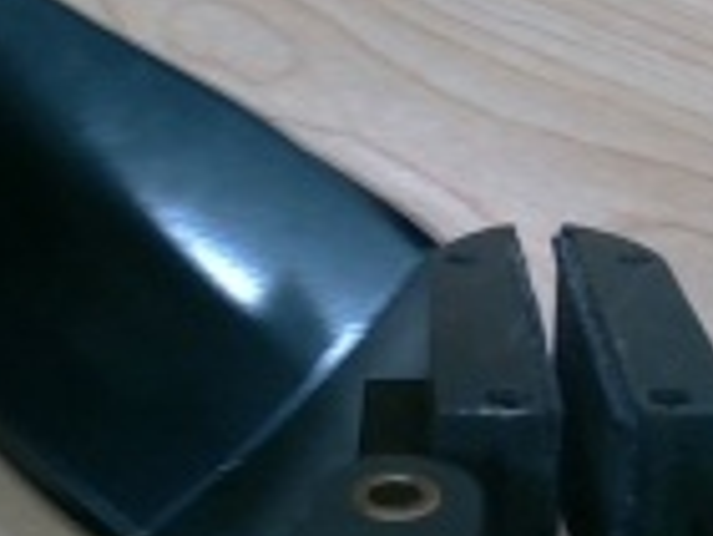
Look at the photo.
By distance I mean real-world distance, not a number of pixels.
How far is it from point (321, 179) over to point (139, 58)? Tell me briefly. 0.035 metres or so.
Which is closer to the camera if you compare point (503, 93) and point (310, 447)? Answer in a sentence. I'd say point (310, 447).
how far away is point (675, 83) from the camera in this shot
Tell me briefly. Somewhere near 0.143 metres.
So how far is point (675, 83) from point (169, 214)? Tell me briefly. 0.068 metres or so.
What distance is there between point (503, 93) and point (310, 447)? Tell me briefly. About 0.061 metres, straight-line.
